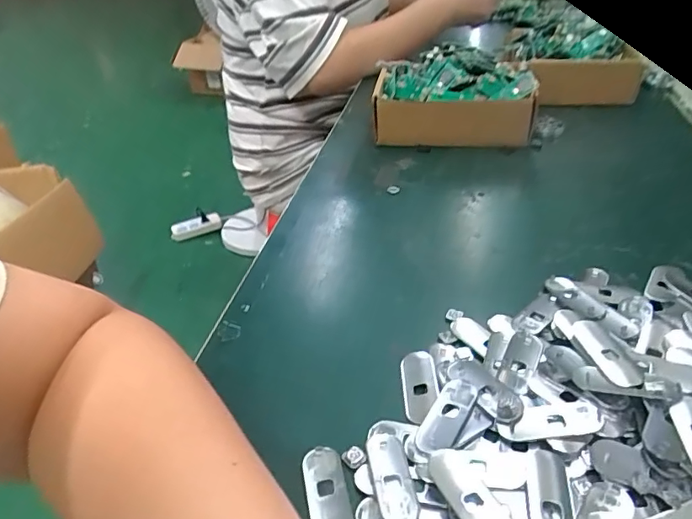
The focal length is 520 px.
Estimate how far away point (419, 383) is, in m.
0.291
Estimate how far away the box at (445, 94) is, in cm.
60.5
